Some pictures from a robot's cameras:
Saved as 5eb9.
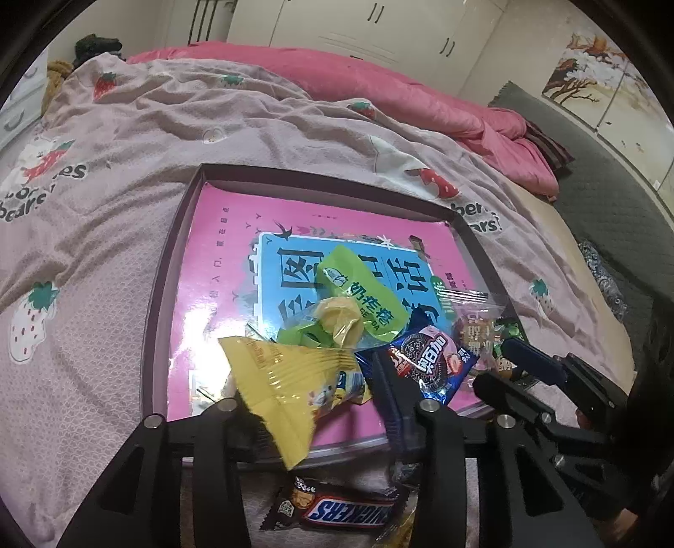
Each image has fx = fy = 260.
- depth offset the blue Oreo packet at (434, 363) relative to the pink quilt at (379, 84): -37.3 cm
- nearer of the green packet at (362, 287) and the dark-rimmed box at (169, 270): the dark-rimmed box
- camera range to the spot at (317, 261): 20.6 cm
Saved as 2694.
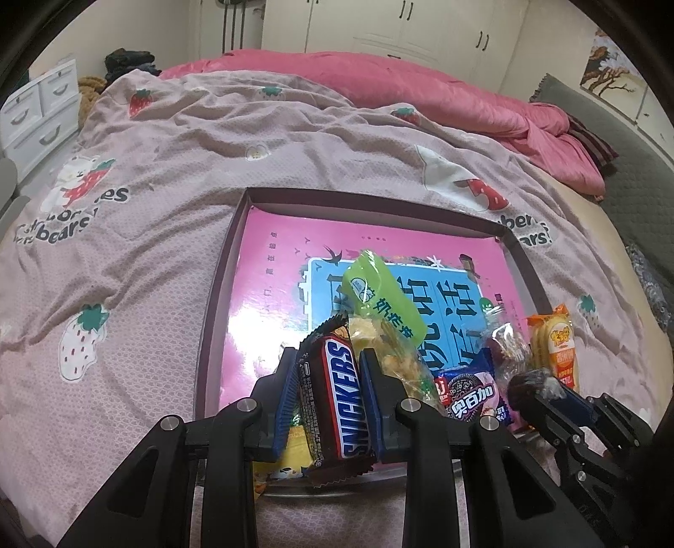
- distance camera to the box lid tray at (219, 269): 16.1 cm
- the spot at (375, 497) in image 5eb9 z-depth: 10.9 cm
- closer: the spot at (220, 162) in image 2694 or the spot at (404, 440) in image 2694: the spot at (404, 440) in image 2694
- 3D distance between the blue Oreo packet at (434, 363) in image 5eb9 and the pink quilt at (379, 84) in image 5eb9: 69.8 cm
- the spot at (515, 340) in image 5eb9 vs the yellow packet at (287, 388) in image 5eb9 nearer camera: the yellow packet at (287, 388) in image 5eb9
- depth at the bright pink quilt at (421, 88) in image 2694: 49.0 cm
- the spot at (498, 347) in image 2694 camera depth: 16.5 cm
